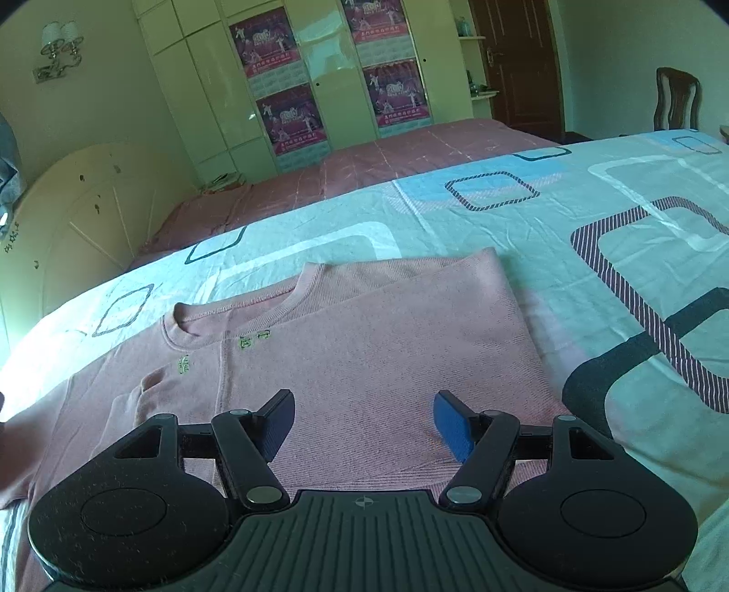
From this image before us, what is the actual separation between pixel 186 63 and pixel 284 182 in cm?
126.9

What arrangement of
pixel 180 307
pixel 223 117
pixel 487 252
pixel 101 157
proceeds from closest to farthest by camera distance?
pixel 487 252 < pixel 180 307 < pixel 101 157 < pixel 223 117

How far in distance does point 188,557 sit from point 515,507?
56 millimetres

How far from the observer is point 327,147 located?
6.910 feet

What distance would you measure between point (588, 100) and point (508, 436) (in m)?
3.289

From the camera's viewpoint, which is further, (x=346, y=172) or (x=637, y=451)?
(x=346, y=172)

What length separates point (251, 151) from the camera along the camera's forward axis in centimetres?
204.2

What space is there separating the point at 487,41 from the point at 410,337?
9.860 feet

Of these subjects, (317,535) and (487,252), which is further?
(487,252)

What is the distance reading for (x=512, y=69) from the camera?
2.119 metres

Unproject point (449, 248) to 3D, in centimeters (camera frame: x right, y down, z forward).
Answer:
(8.4, -6.7, 32.6)

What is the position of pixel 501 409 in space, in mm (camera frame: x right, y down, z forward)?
(81, 55, 184)

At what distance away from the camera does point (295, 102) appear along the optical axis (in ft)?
6.186

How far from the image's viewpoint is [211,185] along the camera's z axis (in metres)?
1.967

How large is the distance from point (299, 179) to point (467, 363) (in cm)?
157.9

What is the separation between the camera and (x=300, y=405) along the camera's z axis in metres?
0.225

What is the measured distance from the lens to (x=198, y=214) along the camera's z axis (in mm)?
1479

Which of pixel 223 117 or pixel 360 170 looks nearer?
pixel 360 170

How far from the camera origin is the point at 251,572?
1.45 inches

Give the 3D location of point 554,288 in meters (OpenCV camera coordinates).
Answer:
(0.160, -0.024, 0.254)

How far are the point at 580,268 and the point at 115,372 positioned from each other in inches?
19.79

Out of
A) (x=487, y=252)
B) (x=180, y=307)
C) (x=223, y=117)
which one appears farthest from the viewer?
(x=223, y=117)

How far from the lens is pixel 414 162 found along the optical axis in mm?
1216
